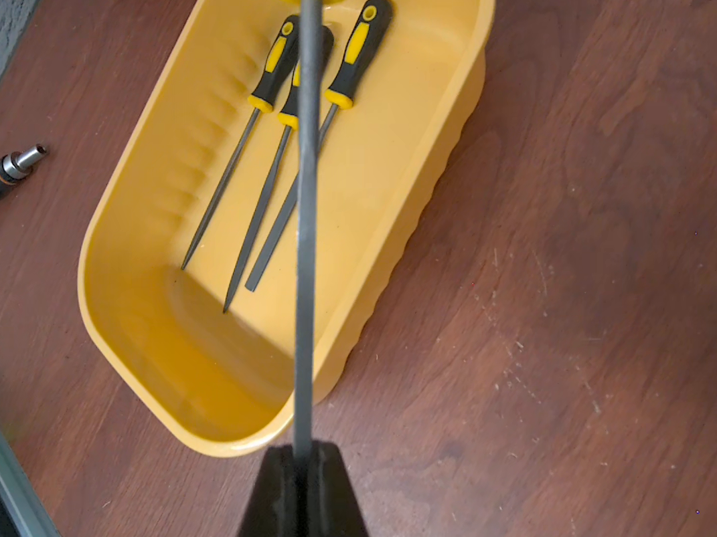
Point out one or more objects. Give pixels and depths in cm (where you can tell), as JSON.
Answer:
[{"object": "file", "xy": [305, 241]}, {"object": "yellow storage box", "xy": [440, 33], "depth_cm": 24.7}]

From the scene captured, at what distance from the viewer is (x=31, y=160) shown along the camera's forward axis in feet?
1.22

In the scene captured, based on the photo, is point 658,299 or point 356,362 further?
point 356,362

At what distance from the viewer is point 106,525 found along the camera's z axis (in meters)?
0.29

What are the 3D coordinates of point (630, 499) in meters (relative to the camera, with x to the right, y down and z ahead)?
(0.103, 0.081, 0.198)

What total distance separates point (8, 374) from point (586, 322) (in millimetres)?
414

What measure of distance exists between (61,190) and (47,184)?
0.02m

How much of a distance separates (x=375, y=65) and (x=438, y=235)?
0.10m

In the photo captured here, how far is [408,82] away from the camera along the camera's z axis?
25.1 centimetres

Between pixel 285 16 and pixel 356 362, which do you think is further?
pixel 285 16

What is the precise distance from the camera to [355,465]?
23.7 centimetres

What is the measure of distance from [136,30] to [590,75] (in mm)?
347

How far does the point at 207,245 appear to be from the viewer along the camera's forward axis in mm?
288

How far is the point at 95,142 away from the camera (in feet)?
1.16

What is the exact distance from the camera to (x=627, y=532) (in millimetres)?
198

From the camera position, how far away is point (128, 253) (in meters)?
0.26

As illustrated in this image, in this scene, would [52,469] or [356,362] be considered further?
[52,469]

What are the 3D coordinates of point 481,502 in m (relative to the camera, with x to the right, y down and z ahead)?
(0.051, 0.094, 0.216)
